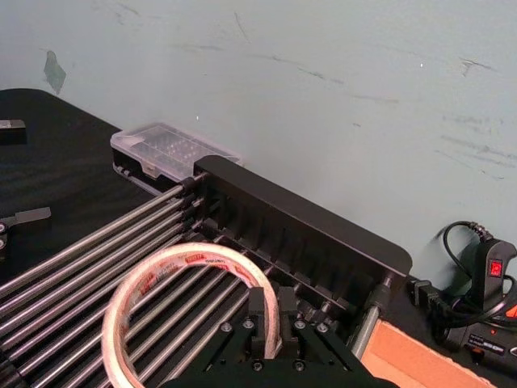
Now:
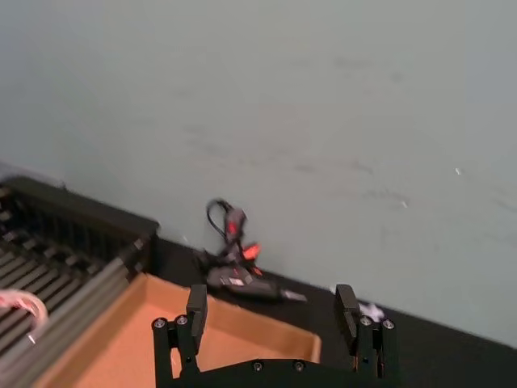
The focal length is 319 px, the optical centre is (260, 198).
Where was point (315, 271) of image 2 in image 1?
out of view
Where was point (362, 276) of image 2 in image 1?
out of view
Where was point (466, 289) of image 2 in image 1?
out of view
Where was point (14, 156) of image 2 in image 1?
[192, 124]
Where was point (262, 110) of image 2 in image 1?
out of view
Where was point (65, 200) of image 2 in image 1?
[278, 198]
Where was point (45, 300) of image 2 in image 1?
hidden
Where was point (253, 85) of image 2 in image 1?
out of view
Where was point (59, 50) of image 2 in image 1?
out of view
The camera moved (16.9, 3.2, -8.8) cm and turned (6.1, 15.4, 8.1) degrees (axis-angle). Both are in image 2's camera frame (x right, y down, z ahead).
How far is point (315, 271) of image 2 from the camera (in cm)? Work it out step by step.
In image 1: out of view, so can't triangulate
Estimated depth ≈ 42.9 cm
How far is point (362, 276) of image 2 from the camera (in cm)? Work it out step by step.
In image 1: out of view, so can't triangulate
Estimated depth ≈ 41.3 cm
